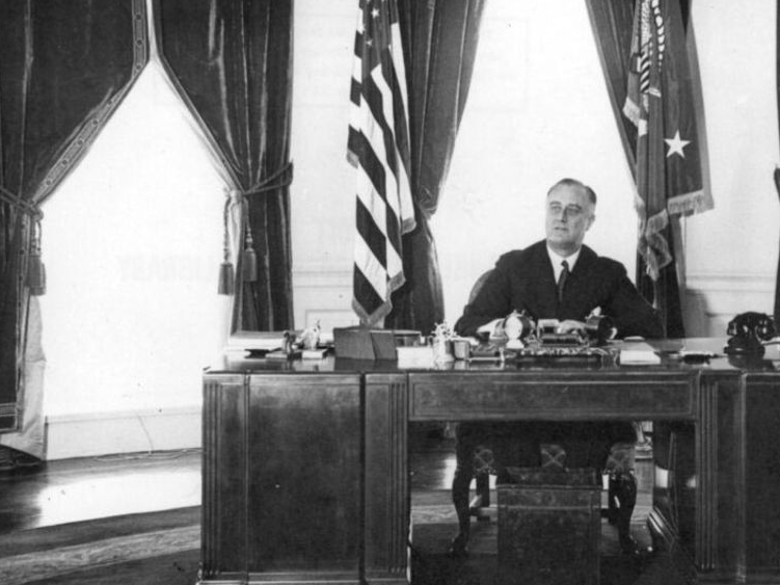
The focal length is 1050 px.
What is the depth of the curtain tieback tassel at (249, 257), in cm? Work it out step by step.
Opposite edges: (248, 225), (247, 283)
Physical span across the view ≈ 31.1 cm
Span in the image = √((248 - 247)² + (283 - 225)²) = 58 px
Depth = focal length · physical span / span in the image = 1050 · 31.1 / 58 = 563.0 cm
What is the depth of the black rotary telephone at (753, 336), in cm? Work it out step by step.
Opposite edges: (726, 333), (776, 333)
Physical span across the view ≈ 18.0 cm
Span in the image = 776 - 726 = 50 px
Depth = focal length · physical span / span in the image = 1050 · 18.0 / 50 = 378.0 cm
